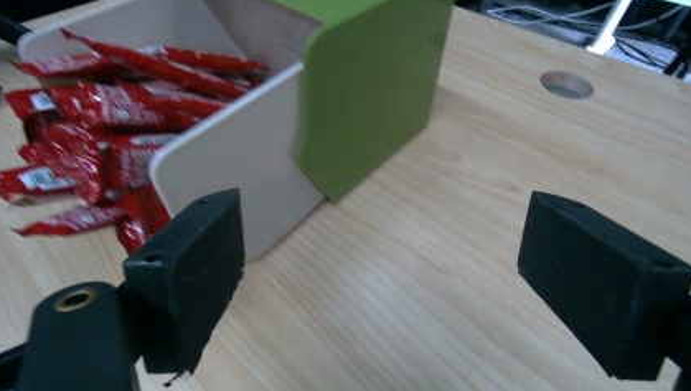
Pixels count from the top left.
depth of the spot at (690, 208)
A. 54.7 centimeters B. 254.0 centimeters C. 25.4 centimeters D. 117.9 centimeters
C.
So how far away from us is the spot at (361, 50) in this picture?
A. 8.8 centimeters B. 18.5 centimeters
B.
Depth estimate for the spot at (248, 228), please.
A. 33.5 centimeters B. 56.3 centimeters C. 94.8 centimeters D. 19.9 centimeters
D.
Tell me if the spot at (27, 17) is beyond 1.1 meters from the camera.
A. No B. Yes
A.
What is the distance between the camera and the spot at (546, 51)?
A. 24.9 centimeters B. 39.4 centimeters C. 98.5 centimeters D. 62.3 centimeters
B.
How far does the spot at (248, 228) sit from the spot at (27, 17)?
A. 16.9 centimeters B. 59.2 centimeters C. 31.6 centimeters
B.
